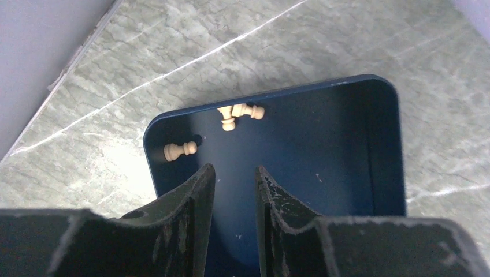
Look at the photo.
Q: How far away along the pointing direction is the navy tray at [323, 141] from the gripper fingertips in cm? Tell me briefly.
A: About 6.7 centimeters along the axis.
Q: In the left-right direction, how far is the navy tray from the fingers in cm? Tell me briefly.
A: Best guess: 8.0 centimeters to the right.
